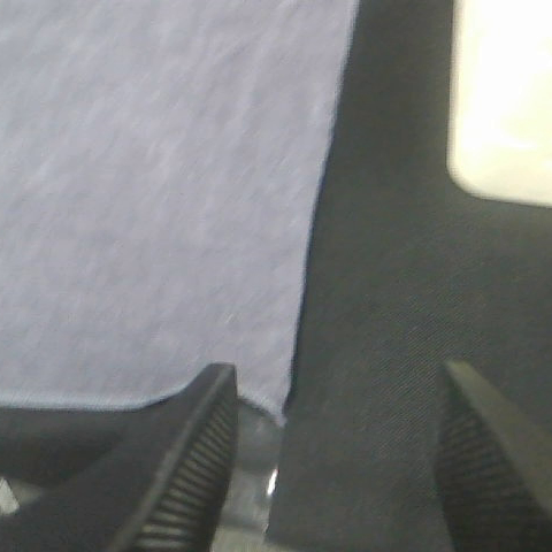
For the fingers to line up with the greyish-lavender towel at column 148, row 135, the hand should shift 5.4 inches to the left.
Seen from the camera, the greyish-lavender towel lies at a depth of 17.8 inches.
